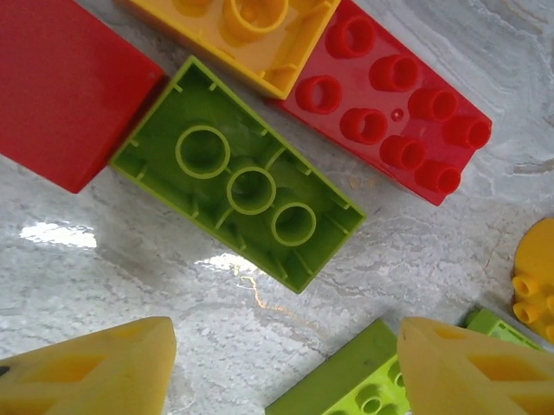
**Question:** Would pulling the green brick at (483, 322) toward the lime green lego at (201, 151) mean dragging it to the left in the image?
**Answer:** yes

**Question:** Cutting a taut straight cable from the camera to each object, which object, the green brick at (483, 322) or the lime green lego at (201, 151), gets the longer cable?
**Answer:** the green brick

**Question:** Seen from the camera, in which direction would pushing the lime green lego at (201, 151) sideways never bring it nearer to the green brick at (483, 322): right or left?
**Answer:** left

